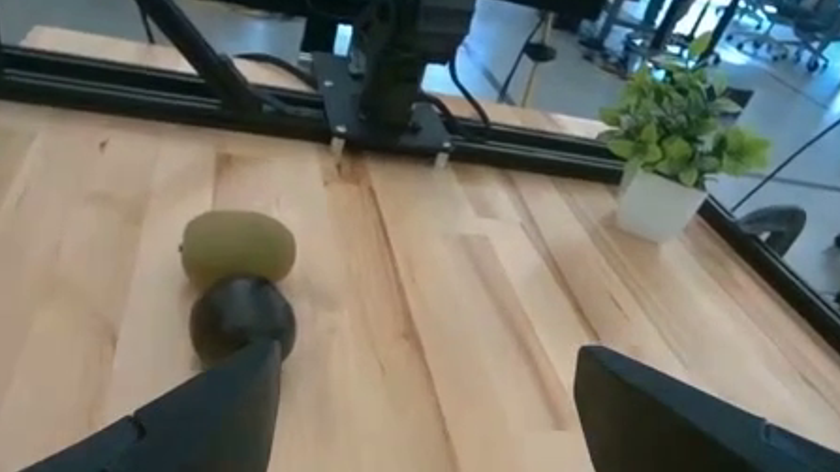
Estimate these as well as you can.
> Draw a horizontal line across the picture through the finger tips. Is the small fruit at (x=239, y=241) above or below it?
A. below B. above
B
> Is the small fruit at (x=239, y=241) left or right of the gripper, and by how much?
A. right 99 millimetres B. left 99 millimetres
B
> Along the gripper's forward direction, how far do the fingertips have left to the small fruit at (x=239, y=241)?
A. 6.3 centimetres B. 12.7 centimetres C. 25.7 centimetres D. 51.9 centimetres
C
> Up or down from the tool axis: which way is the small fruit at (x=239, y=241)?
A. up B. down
B
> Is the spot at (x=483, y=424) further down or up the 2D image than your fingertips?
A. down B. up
A
